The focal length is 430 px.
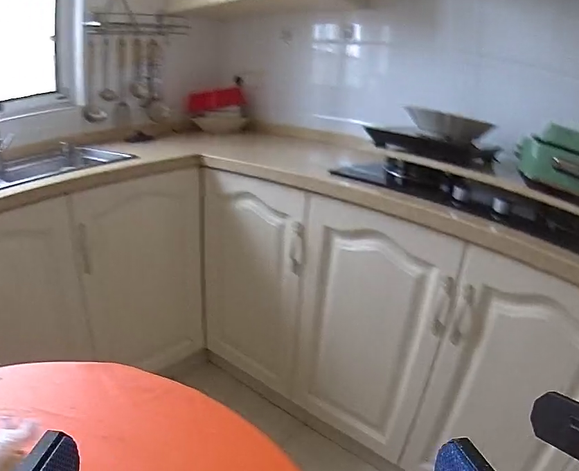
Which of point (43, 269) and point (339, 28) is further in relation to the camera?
point (339, 28)

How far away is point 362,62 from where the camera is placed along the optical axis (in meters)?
1.59

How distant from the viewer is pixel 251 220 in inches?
54.88

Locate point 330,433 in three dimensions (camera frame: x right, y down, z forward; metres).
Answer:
(0.138, 0.623, 1.291)

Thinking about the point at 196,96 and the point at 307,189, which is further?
the point at 196,96

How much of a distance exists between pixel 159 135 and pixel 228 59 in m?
0.53

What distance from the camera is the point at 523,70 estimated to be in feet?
3.94

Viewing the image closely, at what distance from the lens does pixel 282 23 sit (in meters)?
1.76

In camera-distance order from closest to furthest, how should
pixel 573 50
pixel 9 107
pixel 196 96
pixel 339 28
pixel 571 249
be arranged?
pixel 571 249
pixel 573 50
pixel 9 107
pixel 339 28
pixel 196 96

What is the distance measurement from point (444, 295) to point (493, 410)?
0.34 metres

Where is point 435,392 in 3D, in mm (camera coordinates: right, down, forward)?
(413, 416, 1106)

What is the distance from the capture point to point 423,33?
4.575ft

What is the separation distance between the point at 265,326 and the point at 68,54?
1.39 m

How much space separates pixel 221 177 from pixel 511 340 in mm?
994

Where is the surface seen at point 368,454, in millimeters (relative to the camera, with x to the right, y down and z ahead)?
(254, 661, 1211)

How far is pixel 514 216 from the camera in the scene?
100.5 centimetres

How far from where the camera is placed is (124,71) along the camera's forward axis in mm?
1709

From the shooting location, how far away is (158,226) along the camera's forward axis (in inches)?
55.28

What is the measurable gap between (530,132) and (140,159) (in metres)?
1.25

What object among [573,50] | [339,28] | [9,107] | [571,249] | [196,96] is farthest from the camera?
[196,96]

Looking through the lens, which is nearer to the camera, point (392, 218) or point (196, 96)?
point (392, 218)

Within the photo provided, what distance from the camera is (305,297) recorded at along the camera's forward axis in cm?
133.4

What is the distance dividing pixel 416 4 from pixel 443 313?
3.555 feet
